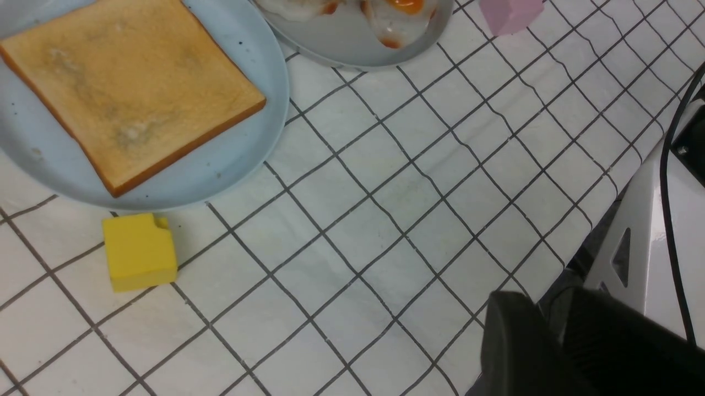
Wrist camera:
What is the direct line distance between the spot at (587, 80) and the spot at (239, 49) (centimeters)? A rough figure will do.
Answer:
34 centimeters
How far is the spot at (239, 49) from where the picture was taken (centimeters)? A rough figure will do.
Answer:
38 centimeters
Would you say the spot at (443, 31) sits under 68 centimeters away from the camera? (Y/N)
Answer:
Y
